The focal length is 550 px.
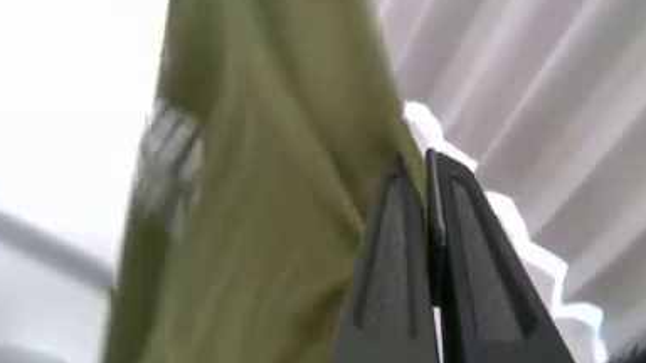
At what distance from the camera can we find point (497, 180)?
1.516 metres

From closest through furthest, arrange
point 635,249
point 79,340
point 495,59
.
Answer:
point 79,340 → point 635,249 → point 495,59

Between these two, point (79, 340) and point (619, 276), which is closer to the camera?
point (79, 340)

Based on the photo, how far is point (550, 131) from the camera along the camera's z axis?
4.478 ft

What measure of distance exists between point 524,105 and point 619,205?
349 millimetres

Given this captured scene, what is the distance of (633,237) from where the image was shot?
1.210m

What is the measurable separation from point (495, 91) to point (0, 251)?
121.4 centimetres

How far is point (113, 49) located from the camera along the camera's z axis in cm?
156.0

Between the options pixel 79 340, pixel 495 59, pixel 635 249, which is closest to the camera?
pixel 79 340

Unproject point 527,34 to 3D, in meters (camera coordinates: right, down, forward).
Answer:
(0.525, -0.378, 1.351)

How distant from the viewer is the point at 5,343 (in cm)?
97.2

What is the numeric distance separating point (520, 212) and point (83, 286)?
110.4cm

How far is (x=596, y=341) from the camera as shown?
133.8 cm

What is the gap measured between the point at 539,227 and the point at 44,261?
46.31 inches

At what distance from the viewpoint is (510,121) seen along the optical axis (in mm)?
1424

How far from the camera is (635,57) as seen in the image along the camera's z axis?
114.7cm

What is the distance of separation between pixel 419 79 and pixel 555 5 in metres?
0.506

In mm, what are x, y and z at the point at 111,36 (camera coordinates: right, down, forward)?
(-591, -410, 1594)

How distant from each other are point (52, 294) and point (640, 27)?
1314mm

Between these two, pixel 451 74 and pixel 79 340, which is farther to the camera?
pixel 451 74

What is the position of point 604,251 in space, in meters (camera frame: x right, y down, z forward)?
(0.702, 0.175, 1.287)

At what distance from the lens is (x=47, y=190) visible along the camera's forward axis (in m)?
1.199
